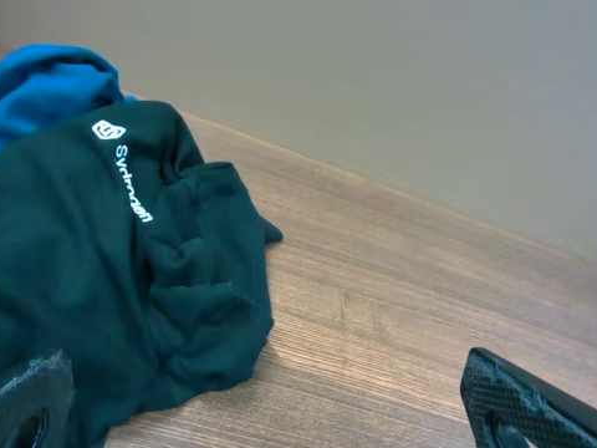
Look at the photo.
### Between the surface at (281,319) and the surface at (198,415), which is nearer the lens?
The nearer one is the surface at (198,415).

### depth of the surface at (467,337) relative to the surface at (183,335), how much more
0.16 meters farther.

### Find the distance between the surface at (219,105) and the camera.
The surface at (219,105) sits about 0.58 meters away.

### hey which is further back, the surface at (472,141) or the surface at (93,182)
The surface at (472,141) lies farther out.

